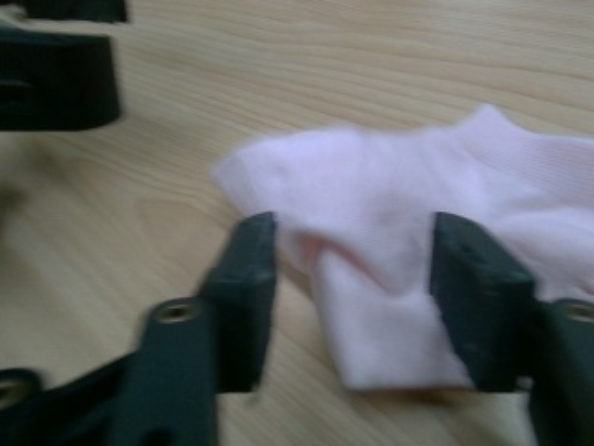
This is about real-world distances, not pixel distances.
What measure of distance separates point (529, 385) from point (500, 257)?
23 mm

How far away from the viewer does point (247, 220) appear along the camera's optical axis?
98 mm

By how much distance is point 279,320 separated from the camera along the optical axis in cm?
12.4

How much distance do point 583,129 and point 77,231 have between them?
19.8cm

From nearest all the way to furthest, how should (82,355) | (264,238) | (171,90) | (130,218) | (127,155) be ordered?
(264,238) < (82,355) < (130,218) < (127,155) < (171,90)

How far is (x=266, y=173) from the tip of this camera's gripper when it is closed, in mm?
34

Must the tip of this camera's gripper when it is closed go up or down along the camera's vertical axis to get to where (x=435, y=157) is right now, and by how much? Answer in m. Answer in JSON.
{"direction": "up", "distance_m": 0.026}

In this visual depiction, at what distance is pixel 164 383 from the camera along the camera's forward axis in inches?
2.14

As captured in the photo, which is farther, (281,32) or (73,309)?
(281,32)

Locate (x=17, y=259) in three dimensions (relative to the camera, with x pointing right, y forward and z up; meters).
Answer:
(-0.117, 0.176, -0.015)

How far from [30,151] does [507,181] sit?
0.751 feet

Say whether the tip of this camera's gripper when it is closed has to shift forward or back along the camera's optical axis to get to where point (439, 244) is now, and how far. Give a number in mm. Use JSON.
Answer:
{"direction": "back", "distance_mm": 25}

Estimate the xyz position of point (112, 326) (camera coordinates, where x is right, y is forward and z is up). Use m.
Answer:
(-0.064, 0.144, -0.036)

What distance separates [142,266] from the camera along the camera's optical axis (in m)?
0.154

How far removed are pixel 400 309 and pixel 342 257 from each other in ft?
0.065

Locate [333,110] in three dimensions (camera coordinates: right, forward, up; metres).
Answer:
(0.016, 0.171, 0.048)

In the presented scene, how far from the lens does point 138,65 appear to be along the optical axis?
0.782 feet

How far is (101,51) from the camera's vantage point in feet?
0.332

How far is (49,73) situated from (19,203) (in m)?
0.130

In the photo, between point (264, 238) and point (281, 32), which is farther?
point (281, 32)

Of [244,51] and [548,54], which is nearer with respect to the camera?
[548,54]

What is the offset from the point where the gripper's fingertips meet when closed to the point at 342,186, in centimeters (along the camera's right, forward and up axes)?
(-0.3, 0.4, 1.7)

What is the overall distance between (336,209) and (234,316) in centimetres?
4.9

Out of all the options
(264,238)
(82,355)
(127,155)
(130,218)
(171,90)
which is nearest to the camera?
(264,238)

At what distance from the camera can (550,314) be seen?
0.211 ft

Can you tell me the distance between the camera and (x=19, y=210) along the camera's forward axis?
19.5 centimetres

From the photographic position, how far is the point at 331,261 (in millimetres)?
104
